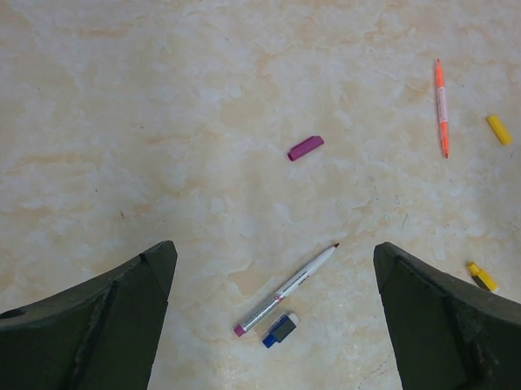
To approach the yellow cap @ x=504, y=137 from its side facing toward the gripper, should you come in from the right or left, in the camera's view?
left
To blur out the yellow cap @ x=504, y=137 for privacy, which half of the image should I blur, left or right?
right
